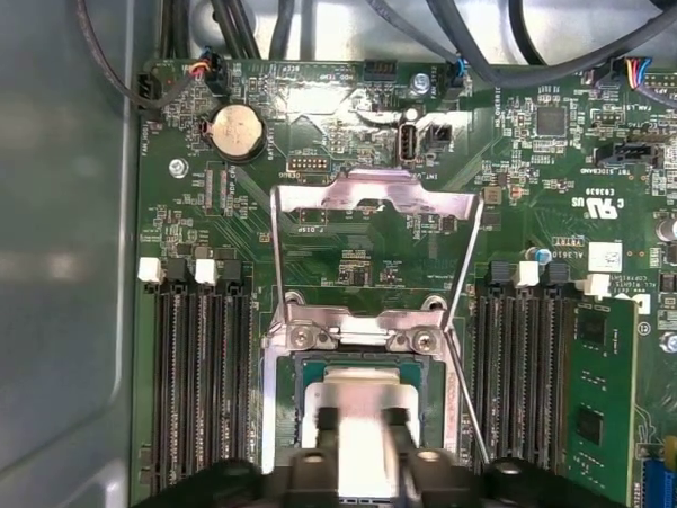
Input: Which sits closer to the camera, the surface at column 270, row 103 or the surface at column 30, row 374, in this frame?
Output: the surface at column 30, row 374
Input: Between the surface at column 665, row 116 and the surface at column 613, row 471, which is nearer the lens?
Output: the surface at column 613, row 471
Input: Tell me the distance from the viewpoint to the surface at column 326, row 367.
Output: roughly 16.0 centimeters
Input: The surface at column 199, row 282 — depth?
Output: roughly 15.9 centimeters
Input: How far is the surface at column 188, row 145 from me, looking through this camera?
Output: roughly 17.6 centimeters
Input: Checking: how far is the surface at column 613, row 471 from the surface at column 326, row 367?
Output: roughly 10.0 centimeters
